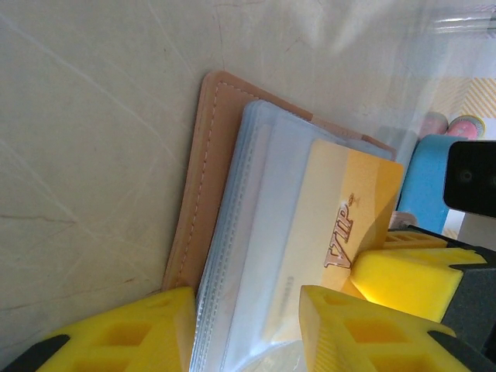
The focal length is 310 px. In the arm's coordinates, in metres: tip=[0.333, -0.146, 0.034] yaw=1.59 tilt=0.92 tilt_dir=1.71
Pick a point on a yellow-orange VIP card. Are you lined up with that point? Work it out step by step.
Yellow-orange VIP card: pixel (350, 186)
Going straight down, the gripper lands at: (231, 294)
Gap right in the image ≈ 0.068 m
Gap up in the image ≈ 0.019 m
Image right, in the arm's axes = (cos(yaw), sin(yaw)) = (cos(1.59), sin(1.59)) = (-0.019, 1.000)
Image up, in the arm's axes = (-sin(yaw), cos(yaw)) = (-1.000, -0.019)
Move = gap right × image right + gap up × image up = 0.068 × (-0.019, 1.000) + 0.019 × (-1.000, -0.019) = (-0.020, 0.068) m
New position = tip + move = (0.333, -0.146) + (-0.020, 0.068) = (0.313, -0.078) m
Distance to move = √((-0.020)² + 0.068²) = 0.071 m
Lined up (within 0.02 m)? 0.071 ≥ 0.02, so no
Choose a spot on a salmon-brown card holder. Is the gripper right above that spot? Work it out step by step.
Salmon-brown card holder: pixel (226, 93)
Going straight down, the gripper lands at: (231, 294)
Gap right in the image ≈ 0.008 m
Gap up in the image ≈ 0.060 m
Image right, in the arm's axes = (cos(yaw), sin(yaw)) = (cos(1.59), sin(1.59)) = (-0.019, 1.000)
Image up, in the arm's axes = (-sin(yaw), cos(yaw)) = (-1.000, -0.019)
Move = gap right × image right + gap up × image up = 0.008 × (-0.019, 1.000) + 0.060 × (-1.000, -0.019) = (-0.060, 0.007) m
New position = tip + move = (0.333, -0.146) + (-0.060, 0.007) = (0.273, -0.139) m
Distance to move = √((-0.060)² + 0.007²) = 0.060 m
Lined up (within 0.02 m)? 0.060 ≥ 0.02, so no
